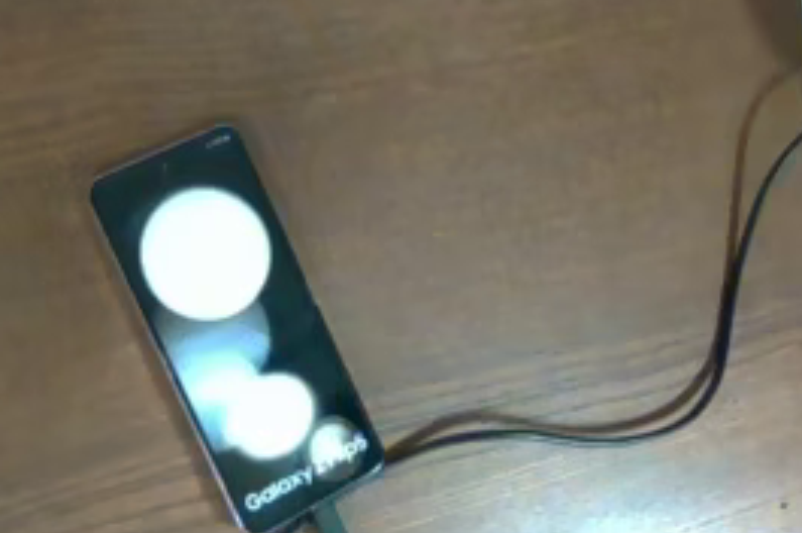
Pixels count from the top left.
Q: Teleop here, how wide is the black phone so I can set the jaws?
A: approximately 6.9 cm
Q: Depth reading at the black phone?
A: approximately 41.5 cm
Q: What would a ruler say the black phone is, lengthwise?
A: approximately 16.4 cm
